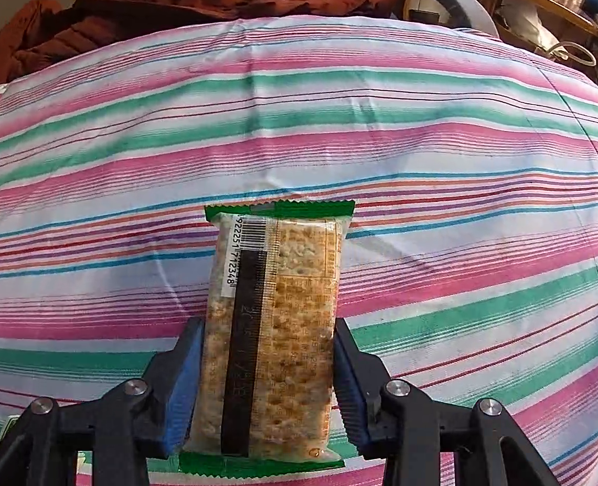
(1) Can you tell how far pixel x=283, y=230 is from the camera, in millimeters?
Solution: about 119 millimeters
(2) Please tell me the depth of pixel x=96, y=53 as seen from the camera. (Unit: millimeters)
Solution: about 234 millimeters
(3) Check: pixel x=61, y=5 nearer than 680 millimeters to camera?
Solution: yes
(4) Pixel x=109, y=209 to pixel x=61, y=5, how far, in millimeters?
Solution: about 467 millimeters
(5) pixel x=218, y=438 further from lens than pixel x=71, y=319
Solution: no
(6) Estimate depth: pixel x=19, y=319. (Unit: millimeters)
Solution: about 127 millimeters
